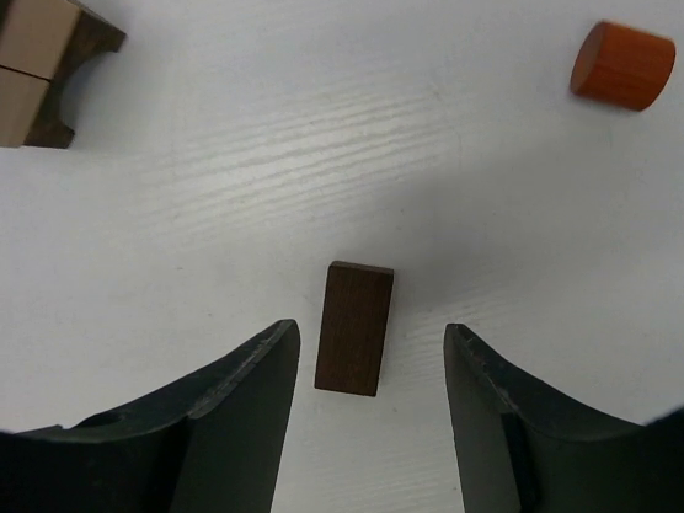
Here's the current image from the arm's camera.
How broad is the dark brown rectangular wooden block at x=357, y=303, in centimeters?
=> 2.9 cm.
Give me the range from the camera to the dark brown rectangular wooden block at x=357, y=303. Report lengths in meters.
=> 0.215 m.
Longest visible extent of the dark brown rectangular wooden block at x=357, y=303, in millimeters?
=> 60 mm.
